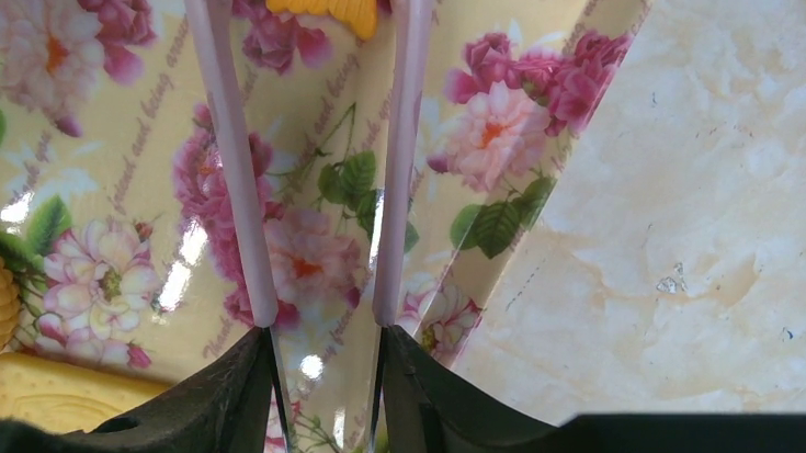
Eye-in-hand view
Q1. A person stands in front of the camera, facing it. Which of their hands, left or right, is nearer to the floral tray located at (46, 143)?
A1. right

Q2. Pushed sideways the long way to the frame's border, which border does the floral tray located at (46, 143) hit, left or right?
A2. right

